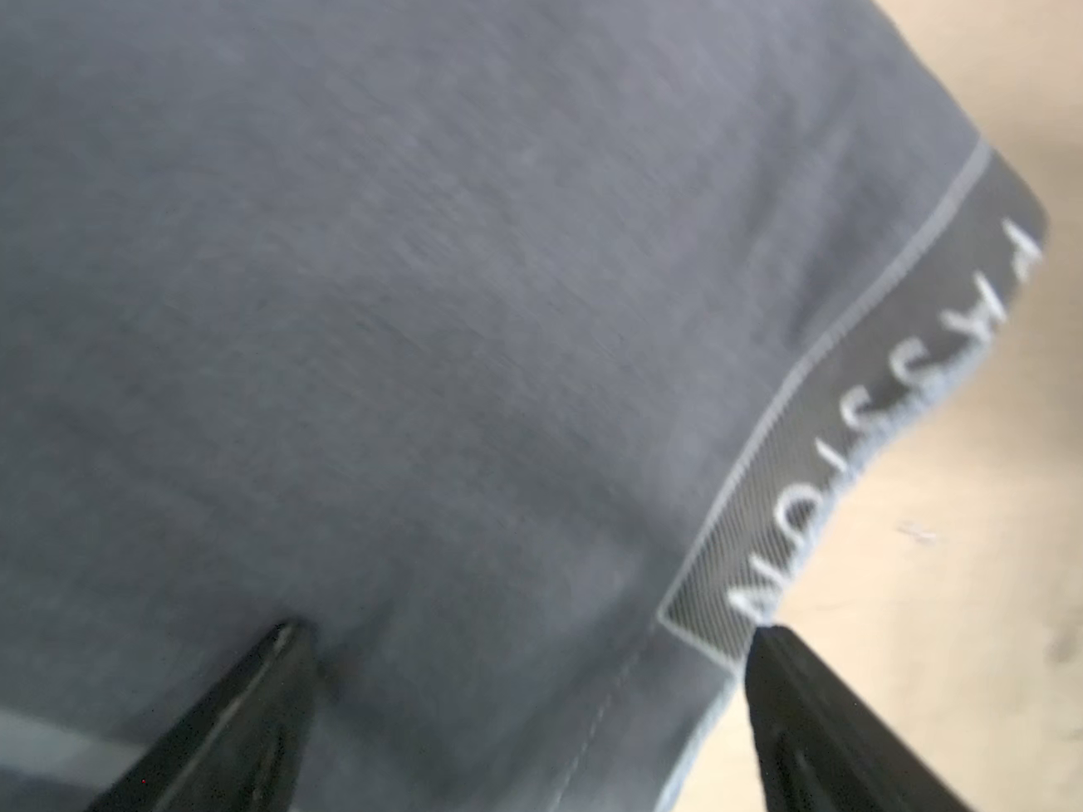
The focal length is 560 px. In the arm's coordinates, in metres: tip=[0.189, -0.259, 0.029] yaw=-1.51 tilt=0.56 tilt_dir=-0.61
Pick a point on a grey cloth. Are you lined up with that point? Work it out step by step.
Grey cloth: at (340, 214)
Going straight down, the gripper lands at: (532, 634)
Error right in the picture ≈ -0.032 m
Error up in the picture ≈ 0.069 m
Picture right, in the arm's axes = (cos(yaw), sin(yaw)) = (cos(-1.51), sin(-1.51)) = (0.061, -0.998)
Picture up, in the arm's axes = (-sin(yaw), cos(yaw)) = (0.998, 0.061)
Move = error right × picture right + error up × picture up = -0.032 × (0.061, -0.998) + 0.069 × (0.998, 0.061) = (0.067, 0.036) m
New position = tip + move = (0.189, -0.259) + (0.067, 0.036) = (0.256, -0.223) m
Distance to move = √(0.067² + 0.036²) = 0.076 m
Lined up (within 0.02 m)? 0.076 ≥ 0.02, so no
